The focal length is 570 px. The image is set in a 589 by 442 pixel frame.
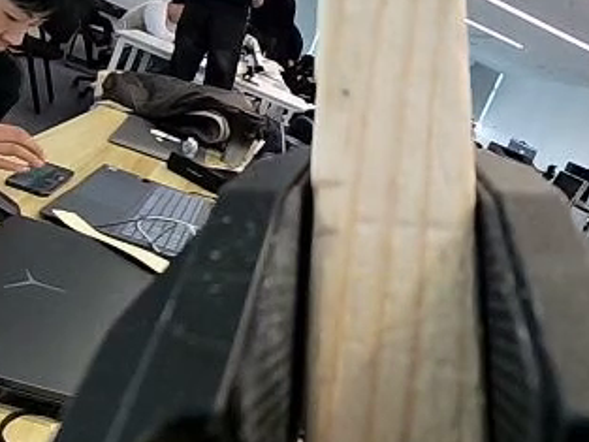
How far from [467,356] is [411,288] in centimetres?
1.1

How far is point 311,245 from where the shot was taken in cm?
7.8

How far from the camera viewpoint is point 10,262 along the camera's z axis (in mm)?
757

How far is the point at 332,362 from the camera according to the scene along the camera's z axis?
0.238 ft

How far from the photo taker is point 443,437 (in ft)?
0.228

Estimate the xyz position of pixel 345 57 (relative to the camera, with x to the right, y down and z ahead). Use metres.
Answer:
(0.007, -0.023, 0.079)

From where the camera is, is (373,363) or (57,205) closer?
(373,363)

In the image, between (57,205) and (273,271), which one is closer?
(273,271)

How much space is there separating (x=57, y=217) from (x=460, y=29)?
94.7 centimetres

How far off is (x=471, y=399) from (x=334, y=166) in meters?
0.034

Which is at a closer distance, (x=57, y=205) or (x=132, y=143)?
(x=57, y=205)

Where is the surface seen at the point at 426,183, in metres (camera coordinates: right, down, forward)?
(0.017, -0.005, 0.074)

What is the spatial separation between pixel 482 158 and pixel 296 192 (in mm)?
29

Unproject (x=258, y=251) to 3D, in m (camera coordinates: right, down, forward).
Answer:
(-0.004, 0.003, 0.065)

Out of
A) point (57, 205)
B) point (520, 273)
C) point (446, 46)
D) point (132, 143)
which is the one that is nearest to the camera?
point (520, 273)

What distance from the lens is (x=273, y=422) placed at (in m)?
0.066

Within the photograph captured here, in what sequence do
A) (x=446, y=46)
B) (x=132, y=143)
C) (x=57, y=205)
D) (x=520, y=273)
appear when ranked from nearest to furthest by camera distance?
(x=520, y=273), (x=446, y=46), (x=57, y=205), (x=132, y=143)

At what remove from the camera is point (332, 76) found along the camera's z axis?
0.078 m

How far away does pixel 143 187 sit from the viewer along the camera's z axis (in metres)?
1.251

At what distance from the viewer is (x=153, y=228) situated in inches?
41.00

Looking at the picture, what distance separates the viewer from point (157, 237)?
1.007 meters

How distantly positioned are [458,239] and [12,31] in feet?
3.508
